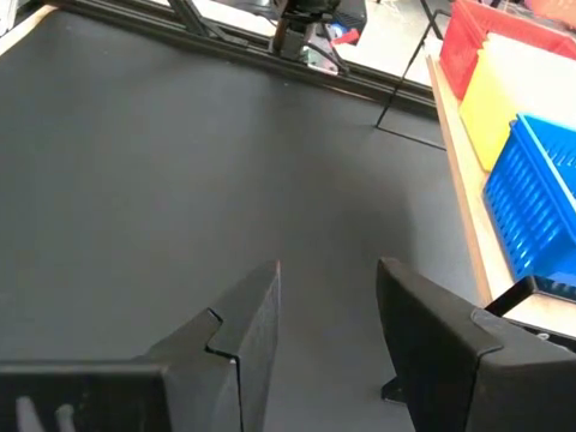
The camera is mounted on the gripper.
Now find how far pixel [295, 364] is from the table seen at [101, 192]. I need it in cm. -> 24.5cm.
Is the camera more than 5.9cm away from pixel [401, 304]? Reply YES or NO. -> YES.
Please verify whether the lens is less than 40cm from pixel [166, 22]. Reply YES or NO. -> NO.
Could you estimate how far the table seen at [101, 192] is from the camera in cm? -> 38.5cm.
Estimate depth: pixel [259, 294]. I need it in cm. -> 8.1cm.
